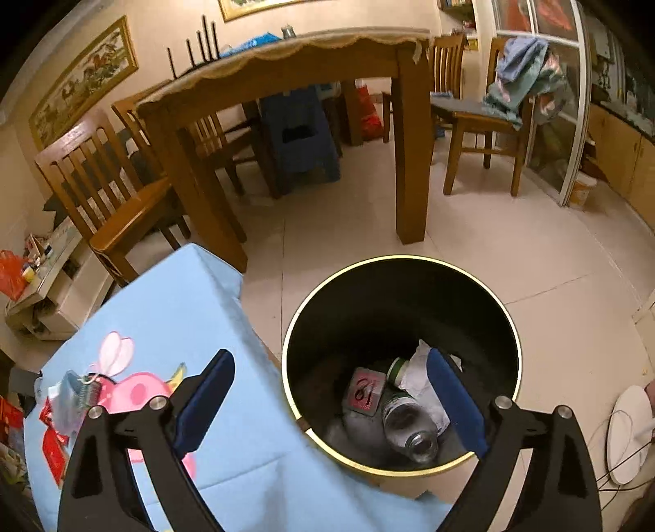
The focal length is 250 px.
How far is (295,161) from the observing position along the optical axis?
3.904 ft

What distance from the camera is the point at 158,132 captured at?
490 millimetres

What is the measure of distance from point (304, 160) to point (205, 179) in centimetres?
64.9

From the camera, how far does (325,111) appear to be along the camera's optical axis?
3.674 feet

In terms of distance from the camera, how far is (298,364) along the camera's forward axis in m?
0.249

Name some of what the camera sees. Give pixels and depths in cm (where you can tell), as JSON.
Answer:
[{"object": "glass jar", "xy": [407, 426]}, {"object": "clear packet", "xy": [71, 395]}, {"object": "blue-clothed table", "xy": [196, 310], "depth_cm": 25.1}, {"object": "red-printed pack", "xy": [366, 390], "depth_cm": 37.0}, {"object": "black bin", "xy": [403, 262], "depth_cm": 29.1}]

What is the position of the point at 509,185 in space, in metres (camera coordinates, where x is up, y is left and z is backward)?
(0.551, -1.020, -1.073)

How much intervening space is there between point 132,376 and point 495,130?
134.2cm

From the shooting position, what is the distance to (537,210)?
914mm

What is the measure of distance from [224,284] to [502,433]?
0.308 m

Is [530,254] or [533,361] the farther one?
[530,254]

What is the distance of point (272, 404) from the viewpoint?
173 mm

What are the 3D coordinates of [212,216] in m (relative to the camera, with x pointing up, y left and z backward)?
(0.219, 0.386, -0.742)

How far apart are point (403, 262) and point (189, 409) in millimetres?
271

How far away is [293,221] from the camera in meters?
1.156

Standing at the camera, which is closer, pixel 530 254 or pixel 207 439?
pixel 207 439

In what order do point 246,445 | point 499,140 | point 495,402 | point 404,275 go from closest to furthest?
point 495,402, point 246,445, point 404,275, point 499,140

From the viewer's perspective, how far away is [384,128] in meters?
1.601
